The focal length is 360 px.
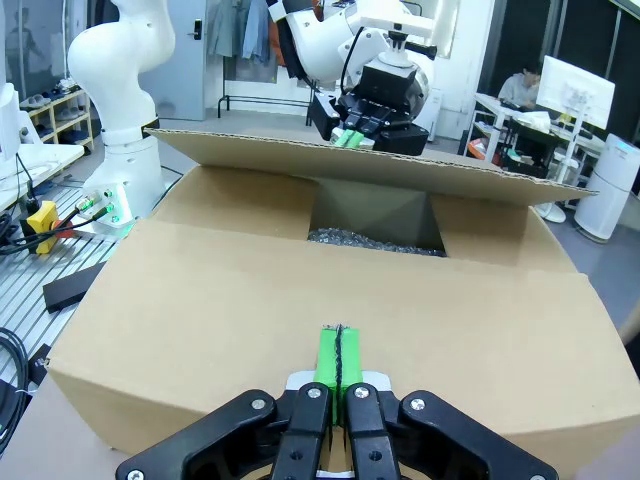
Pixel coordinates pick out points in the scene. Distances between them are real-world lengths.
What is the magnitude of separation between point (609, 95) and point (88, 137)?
181.56 inches

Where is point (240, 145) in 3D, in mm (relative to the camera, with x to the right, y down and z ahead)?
(-61, -79, 262)

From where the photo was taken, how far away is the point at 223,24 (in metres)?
3.150

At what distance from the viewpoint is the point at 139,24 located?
0.474 m

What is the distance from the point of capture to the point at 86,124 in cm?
283.6

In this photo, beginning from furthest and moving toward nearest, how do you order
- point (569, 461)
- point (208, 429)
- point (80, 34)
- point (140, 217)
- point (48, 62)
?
1. point (48, 62)
2. point (140, 217)
3. point (80, 34)
4. point (569, 461)
5. point (208, 429)

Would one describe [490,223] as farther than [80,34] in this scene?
No

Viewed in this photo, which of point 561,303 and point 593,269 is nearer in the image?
point 561,303

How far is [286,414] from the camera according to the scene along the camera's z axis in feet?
0.327

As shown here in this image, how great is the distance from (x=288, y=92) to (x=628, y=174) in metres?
3.501

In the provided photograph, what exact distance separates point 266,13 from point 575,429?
398.5cm

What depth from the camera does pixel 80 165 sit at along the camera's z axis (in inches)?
104.46

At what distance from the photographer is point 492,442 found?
3.07 inches

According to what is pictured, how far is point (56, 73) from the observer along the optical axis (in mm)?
2229

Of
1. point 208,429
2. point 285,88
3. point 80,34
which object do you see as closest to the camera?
point 208,429

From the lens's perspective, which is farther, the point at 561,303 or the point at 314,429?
the point at 561,303

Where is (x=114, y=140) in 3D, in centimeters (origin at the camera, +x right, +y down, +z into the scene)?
(-37.6, -19.8, 56.1)

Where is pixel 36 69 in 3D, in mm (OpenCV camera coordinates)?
(-2299, -1455, 1978)

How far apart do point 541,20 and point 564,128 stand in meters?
1.536

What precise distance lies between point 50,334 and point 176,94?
3.647 metres

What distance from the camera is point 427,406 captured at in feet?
0.314

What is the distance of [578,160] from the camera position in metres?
2.589

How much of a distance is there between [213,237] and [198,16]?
146.33 inches
